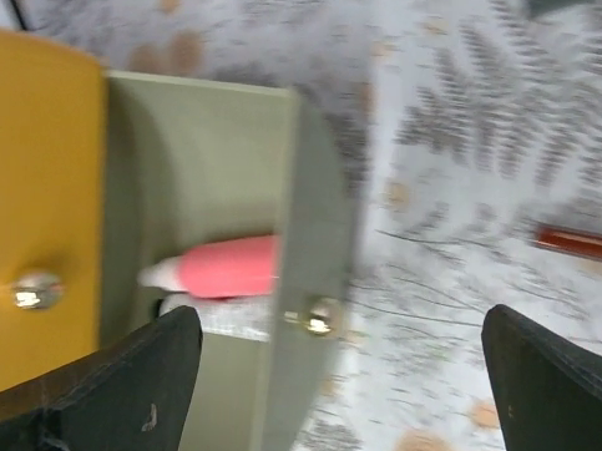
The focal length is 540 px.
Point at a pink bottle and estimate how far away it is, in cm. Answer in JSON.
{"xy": [227, 269], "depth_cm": 31.2}
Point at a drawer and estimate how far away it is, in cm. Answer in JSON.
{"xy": [14, 86], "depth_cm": 24.6}
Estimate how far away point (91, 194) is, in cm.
28.9
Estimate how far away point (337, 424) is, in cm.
34.9
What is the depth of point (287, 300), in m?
0.25
